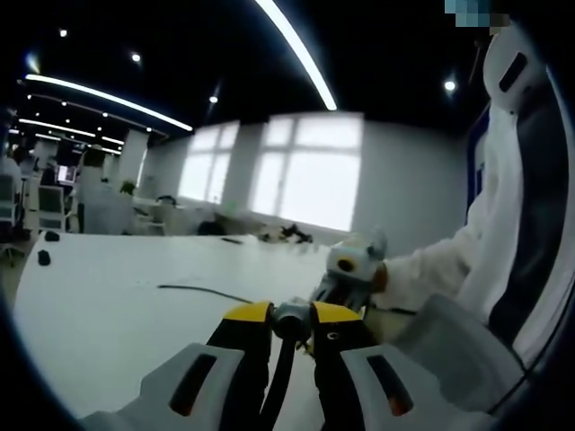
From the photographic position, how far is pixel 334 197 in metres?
2.45

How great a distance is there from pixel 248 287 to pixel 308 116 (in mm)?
2724

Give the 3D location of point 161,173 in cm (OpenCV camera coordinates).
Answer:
(-328.2, -108.6, 395.9)

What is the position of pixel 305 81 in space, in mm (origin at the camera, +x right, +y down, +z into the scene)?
(236, -1969, 2253)

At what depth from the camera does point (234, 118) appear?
3222mm

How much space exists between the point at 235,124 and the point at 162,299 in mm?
3476

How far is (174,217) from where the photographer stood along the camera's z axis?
2.52 meters

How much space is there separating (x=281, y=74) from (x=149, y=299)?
2.90m

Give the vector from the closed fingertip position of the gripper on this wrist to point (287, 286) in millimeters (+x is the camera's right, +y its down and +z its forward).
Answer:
(-15, 237, 641)

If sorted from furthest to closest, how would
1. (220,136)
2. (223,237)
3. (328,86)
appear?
(220,136)
(328,86)
(223,237)

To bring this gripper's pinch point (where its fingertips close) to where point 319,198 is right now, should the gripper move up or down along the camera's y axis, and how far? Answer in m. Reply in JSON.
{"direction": "up", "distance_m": 0.292}

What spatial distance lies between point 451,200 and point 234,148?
3.52 meters

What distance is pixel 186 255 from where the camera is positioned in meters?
0.83

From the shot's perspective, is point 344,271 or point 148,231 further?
point 148,231

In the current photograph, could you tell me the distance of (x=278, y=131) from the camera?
283.6 centimetres

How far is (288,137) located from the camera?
2.76 metres

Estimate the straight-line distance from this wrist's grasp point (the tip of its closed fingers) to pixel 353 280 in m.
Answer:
0.17

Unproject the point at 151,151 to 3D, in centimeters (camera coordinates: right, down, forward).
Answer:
(-410.1, -192.6, 428.5)

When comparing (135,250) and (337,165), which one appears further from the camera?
(337,165)

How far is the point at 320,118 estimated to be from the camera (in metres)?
2.57

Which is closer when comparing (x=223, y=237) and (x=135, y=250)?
(x=135, y=250)

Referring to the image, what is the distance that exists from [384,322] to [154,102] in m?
5.21

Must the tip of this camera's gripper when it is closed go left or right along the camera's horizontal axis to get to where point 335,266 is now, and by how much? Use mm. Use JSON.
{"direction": "right", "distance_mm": 63}

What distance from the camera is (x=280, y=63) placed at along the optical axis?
1.93 m

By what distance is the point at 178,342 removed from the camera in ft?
0.91

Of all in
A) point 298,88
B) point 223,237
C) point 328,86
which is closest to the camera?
point 223,237

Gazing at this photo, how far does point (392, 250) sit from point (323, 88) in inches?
83.21
